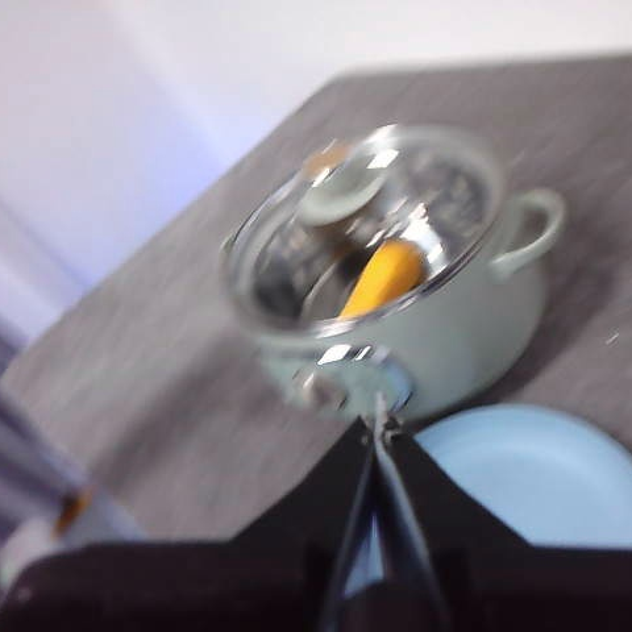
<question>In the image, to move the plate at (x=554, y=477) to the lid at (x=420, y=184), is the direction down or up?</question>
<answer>up</answer>
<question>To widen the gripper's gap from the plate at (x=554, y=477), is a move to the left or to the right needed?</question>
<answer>left</answer>
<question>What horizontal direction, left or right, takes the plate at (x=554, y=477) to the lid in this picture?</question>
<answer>left</answer>
